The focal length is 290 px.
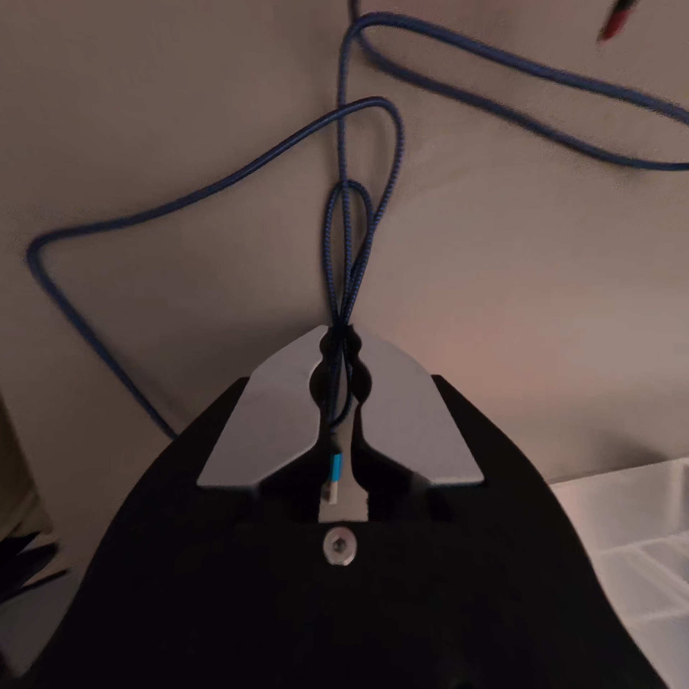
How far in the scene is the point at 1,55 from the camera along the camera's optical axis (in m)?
0.127

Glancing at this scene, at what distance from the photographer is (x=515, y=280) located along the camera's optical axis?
0.520 ft

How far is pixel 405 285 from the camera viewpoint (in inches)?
6.06

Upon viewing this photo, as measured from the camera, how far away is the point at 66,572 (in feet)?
0.870

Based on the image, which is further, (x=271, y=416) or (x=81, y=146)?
(x=81, y=146)

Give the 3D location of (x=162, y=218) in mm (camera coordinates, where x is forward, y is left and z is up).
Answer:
(140, 88, 61)

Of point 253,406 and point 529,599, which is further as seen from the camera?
point 253,406

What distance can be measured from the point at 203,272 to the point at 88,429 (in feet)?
0.325

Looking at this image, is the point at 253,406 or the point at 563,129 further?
the point at 563,129

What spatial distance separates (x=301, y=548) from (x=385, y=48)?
201mm

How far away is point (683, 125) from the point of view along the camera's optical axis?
155 mm

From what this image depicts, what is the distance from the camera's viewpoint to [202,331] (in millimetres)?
147

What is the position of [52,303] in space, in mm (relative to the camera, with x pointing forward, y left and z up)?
(139, 141, 20)

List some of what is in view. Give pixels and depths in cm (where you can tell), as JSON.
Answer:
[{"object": "blue braided usb-c cable", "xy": [348, 268]}, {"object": "beige desk", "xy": [522, 279], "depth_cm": 15.9}, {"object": "clear plastic bin", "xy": [641, 559]}]

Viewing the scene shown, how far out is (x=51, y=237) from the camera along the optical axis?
13.4 centimetres

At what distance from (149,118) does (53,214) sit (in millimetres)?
63

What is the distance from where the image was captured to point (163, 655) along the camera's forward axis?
0.039m

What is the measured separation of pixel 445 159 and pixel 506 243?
5.5cm
